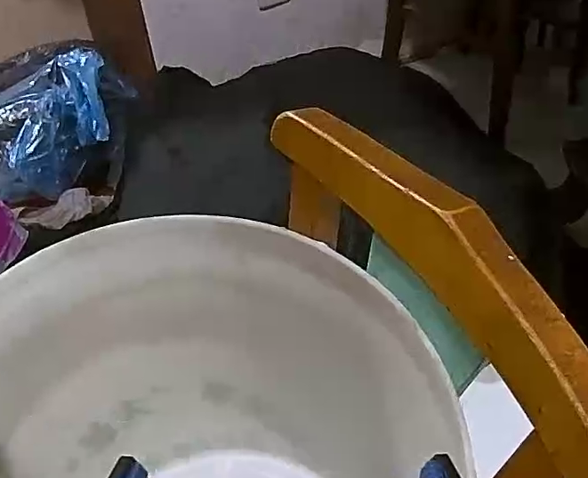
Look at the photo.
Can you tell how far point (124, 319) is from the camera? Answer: Looks like 26.2cm.
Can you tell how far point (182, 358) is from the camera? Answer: Looks like 26.2cm.
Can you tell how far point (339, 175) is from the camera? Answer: Looks like 30.0cm.
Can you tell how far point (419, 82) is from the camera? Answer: Looks like 120.0cm.
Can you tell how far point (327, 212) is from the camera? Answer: Looks like 34.4cm.
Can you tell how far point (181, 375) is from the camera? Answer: Looks like 26.0cm.
